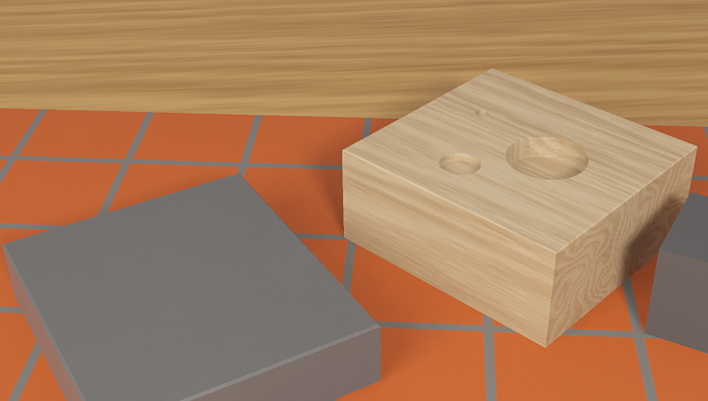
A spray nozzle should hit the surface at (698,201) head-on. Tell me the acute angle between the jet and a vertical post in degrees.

0

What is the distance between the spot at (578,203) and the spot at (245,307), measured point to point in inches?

4.6

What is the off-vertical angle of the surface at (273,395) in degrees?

0

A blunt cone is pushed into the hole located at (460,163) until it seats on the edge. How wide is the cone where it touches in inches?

0.6

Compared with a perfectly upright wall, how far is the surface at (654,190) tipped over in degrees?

0

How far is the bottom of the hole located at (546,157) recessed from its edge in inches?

0.3

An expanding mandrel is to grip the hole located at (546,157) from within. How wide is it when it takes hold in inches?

1.2

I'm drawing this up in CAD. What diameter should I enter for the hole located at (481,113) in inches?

0.2

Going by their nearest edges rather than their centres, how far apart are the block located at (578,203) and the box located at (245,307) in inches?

1.2

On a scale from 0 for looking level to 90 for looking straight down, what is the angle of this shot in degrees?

34

